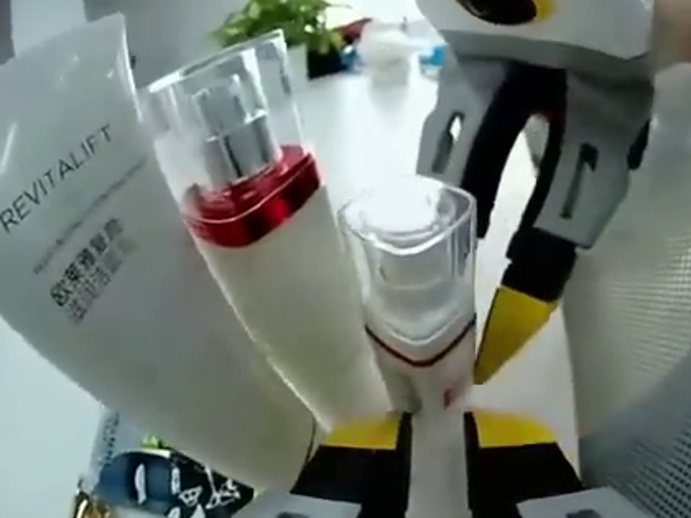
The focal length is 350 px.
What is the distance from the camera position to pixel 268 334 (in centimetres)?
10.9

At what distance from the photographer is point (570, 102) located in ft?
0.290

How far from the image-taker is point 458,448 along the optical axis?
0.460 feet

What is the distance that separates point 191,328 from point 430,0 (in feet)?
0.374

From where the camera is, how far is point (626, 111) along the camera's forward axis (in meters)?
0.075

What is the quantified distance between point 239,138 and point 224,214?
0.020 m

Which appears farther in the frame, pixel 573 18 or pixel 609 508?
pixel 573 18

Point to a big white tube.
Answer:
[96, 237]

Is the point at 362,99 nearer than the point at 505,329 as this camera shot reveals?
No

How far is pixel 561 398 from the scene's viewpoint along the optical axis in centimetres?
14.0

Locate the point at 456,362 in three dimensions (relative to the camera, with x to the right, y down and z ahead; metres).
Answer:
(0.035, 0.034, 0.106)

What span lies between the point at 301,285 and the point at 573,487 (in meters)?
0.090

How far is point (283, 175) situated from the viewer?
0.304 feet

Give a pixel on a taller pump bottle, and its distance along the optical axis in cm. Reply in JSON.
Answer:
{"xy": [268, 245], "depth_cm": 9.3}

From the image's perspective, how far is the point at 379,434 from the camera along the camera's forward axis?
0.317ft

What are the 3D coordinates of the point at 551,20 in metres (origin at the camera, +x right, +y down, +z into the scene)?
(0.050, -0.065, 0.064)

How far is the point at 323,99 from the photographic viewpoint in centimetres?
71.7

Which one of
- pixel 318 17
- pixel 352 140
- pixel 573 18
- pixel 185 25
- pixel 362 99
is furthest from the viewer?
pixel 185 25

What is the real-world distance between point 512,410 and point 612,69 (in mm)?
155
